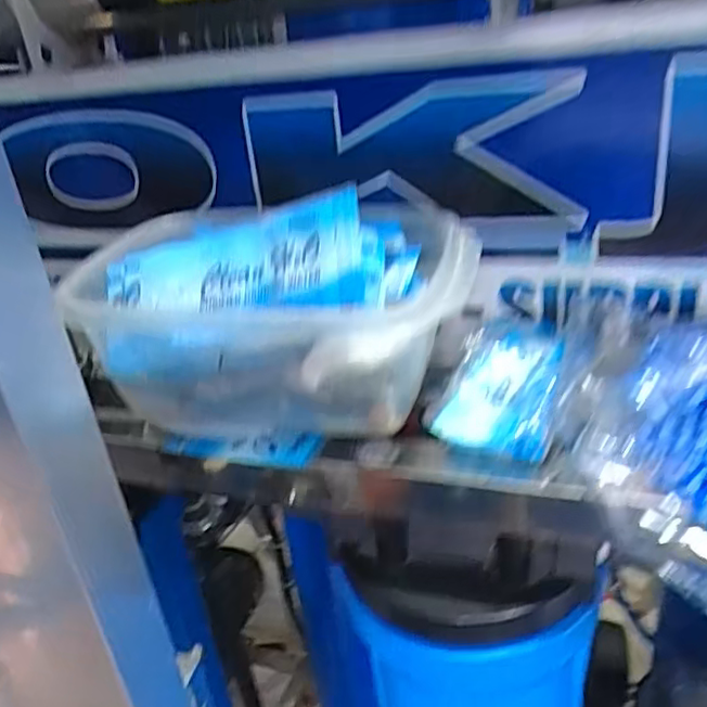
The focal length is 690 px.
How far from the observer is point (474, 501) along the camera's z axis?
28.3cm

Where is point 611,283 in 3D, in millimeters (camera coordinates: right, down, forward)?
(125, -34, 337)

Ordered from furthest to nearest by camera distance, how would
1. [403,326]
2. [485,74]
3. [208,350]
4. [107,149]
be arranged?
[107,149], [485,74], [208,350], [403,326]

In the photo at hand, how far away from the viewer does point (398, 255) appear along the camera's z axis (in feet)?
1.054

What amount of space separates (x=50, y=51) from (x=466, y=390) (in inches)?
11.28

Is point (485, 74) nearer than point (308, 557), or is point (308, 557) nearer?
point (485, 74)

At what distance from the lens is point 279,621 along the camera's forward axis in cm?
145.6

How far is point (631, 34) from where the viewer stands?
0.290m

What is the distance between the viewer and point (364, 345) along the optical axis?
0.260 meters

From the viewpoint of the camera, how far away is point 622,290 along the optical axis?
336 millimetres

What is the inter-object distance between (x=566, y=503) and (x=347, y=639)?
56.4cm

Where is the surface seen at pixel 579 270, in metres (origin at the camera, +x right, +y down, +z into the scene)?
(0.112, -0.041, 0.345)

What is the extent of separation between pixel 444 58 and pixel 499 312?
129mm

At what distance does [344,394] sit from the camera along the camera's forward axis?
286 mm

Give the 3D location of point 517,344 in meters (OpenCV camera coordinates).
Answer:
(0.080, -0.004, 0.336)

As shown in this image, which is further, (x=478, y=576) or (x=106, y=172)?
(x=106, y=172)

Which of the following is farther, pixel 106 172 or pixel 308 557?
pixel 308 557

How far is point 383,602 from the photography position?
1.006 feet

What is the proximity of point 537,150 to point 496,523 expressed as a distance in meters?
0.174

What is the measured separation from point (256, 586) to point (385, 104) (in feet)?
3.750

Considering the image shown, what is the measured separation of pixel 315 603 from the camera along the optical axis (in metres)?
0.765

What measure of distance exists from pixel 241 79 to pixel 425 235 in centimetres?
12.2

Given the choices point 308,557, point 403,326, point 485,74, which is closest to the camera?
point 403,326
